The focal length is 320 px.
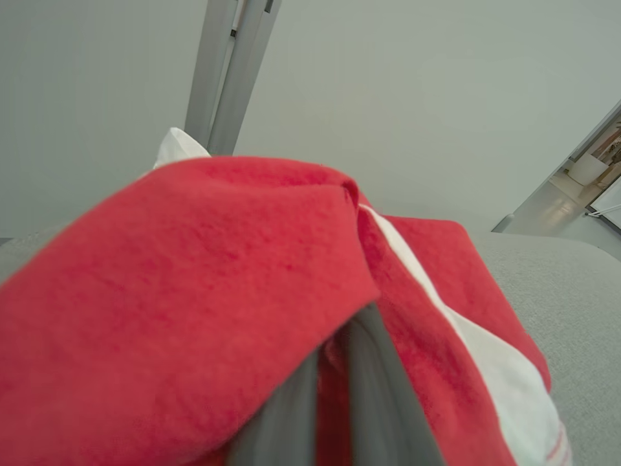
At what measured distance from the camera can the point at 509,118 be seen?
69.2 cm

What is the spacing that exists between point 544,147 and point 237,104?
0.838m

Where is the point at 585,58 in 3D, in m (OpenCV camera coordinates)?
(0.600, -0.381, 0.643)

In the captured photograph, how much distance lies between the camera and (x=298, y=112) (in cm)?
49.6

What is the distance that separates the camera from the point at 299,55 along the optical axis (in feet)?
1.434

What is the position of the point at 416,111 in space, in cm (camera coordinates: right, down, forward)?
(19.7, -22.6, 58.0)

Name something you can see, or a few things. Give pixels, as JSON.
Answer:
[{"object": "red clothing", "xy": [197, 290]}]

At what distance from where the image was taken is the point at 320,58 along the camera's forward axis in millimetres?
451

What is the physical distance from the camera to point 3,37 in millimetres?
310

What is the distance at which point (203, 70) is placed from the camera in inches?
16.02

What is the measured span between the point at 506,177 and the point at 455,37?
50.2cm

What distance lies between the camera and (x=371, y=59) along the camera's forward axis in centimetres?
47.8

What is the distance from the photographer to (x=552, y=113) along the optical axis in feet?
2.411

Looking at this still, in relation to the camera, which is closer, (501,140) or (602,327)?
(602,327)

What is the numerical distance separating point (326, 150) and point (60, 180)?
40.2cm

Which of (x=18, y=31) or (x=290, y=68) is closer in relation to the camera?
(x=18, y=31)

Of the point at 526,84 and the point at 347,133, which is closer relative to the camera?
the point at 347,133

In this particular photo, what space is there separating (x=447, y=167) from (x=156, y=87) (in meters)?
0.616
